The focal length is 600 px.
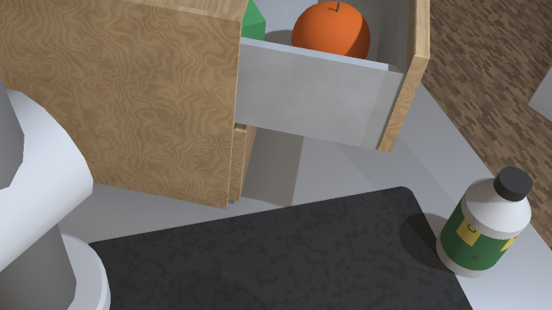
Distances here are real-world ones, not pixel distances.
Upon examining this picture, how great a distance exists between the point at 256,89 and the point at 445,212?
289mm

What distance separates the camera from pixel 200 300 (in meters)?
0.576

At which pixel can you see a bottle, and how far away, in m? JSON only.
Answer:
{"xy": [485, 223], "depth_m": 0.558}

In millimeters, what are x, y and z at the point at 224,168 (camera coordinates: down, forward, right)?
(13, 589, -51)

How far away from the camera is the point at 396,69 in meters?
0.476

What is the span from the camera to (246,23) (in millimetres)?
568

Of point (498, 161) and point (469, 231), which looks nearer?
point (469, 231)

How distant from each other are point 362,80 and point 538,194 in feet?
5.345

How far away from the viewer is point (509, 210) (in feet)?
1.806

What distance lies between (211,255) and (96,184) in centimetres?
15.5

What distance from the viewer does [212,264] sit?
60.2 cm

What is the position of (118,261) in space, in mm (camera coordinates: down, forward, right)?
(107, 592, -159)

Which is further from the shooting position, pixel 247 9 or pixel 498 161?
pixel 498 161

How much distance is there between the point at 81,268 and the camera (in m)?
0.546

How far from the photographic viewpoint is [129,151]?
1.947 ft

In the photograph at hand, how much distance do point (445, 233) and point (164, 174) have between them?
0.296 meters

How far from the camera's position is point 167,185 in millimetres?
629
